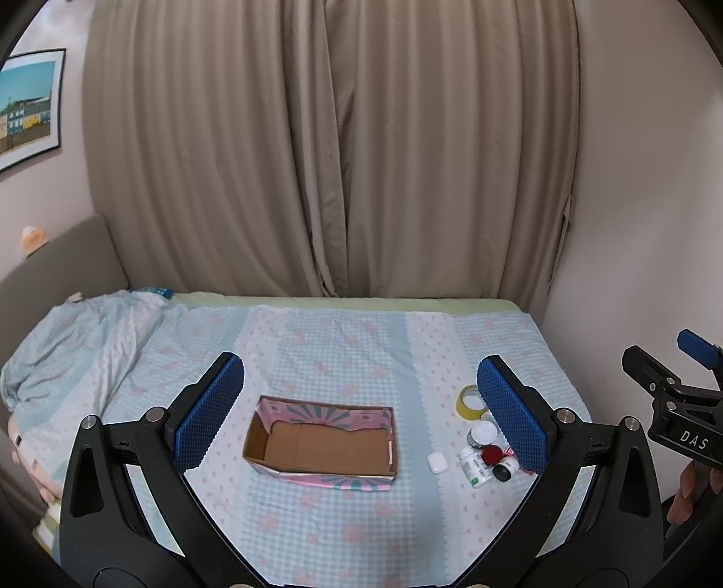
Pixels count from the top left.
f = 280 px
Input: What's the distance between point (358, 302) and the bed at (343, 343)? Roughly is fine.
Output: roughly 23 centimetres
Input: What's the length of the vector from point (140, 164) to point (383, 381)? Roughly is fine.
Output: roughly 123 centimetres
Input: Find the depth of the bed at (343, 343). Roughly is fine.
Output: roughly 85 centimetres
Input: Which one is more distant from the lens: point (358, 302) or point (383, 381)?
Output: point (358, 302)
Input: farther from camera: point (415, 334) than point (527, 281)? True or false?
Output: false
Input: What's the depth to point (140, 164)? Roughly is fine.
Output: roughly 80 centimetres
